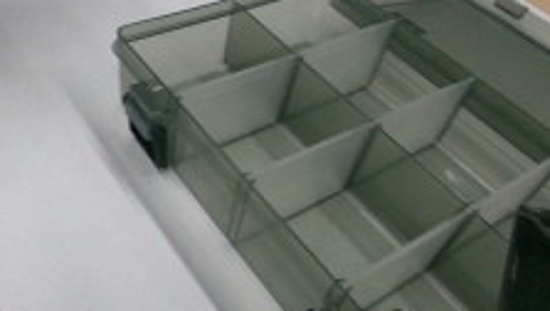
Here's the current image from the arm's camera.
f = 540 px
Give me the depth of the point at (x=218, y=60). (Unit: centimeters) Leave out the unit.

28

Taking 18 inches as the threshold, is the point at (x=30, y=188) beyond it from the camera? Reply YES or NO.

NO

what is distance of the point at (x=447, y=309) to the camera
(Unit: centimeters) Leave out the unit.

21

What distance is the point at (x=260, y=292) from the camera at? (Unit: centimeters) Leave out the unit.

20

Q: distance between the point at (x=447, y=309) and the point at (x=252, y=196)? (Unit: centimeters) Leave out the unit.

9

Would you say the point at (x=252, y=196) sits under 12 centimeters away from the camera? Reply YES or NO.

NO

